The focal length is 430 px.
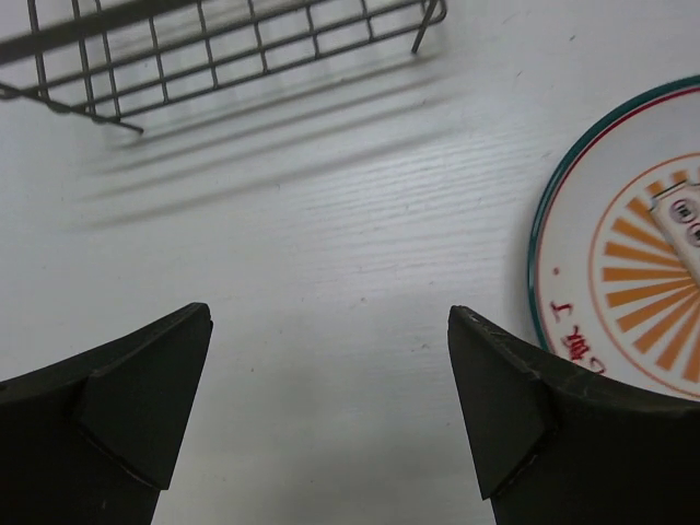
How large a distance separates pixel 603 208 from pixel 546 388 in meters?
0.19

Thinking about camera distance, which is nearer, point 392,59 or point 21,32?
point 392,59

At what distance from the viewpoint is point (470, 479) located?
0.731 feet

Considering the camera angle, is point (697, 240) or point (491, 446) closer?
point (491, 446)

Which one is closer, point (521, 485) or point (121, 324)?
point (521, 485)

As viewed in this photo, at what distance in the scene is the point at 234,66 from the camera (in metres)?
0.26

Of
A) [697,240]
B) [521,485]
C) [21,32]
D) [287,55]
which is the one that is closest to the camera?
[521,485]

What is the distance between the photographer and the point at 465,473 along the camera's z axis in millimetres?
224

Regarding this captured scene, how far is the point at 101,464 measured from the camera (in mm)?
86

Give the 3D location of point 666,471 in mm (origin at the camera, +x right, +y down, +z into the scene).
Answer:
(40, 25, 52)

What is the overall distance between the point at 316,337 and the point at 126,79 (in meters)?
0.20

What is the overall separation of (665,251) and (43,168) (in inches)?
14.55

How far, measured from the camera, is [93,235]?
0.27 m

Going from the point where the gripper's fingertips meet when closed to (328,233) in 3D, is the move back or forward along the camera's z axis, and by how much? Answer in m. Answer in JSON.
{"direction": "forward", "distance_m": 0.096}

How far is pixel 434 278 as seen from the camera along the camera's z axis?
0.770ft

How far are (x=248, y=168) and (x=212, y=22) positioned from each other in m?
0.10

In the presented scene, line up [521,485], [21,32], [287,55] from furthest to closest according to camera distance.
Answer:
1. [21,32]
2. [287,55]
3. [521,485]

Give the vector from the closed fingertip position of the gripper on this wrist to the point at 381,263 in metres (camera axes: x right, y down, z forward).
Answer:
(0.027, -0.019, 0.090)

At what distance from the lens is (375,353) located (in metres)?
0.24

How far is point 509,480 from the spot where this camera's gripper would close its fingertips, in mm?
76

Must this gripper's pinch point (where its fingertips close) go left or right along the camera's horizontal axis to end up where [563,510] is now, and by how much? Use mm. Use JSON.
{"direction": "right", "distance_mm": 44}

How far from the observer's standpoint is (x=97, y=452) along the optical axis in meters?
0.09

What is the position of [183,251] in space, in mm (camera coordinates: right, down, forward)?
(-95, -9, 257)

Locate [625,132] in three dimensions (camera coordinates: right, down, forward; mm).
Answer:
(144, -68, 216)

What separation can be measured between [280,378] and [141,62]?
0.22 metres

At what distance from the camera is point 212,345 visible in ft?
0.82

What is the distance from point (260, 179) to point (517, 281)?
156mm
